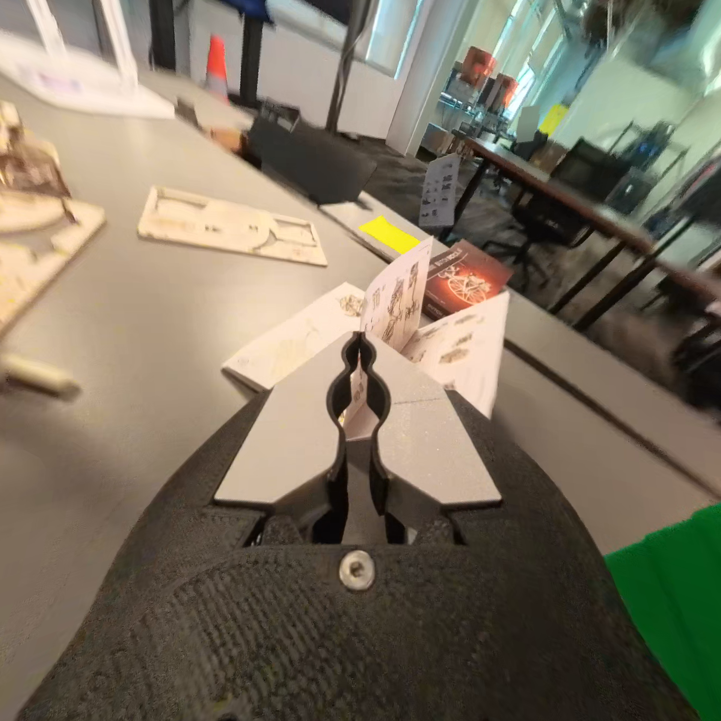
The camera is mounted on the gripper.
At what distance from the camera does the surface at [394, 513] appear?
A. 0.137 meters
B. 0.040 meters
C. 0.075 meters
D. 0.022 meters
C
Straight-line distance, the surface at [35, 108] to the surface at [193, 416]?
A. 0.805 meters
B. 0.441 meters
B
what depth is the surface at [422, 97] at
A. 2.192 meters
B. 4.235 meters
B
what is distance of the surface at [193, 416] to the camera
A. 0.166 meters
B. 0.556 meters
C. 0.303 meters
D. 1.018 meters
A
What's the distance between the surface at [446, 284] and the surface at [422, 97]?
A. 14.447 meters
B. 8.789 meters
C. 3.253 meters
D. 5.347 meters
D
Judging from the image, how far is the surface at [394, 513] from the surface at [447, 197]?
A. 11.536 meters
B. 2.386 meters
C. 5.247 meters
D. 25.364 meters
B
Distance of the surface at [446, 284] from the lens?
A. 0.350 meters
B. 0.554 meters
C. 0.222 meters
A
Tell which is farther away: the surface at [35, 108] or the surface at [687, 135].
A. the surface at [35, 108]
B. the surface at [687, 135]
B
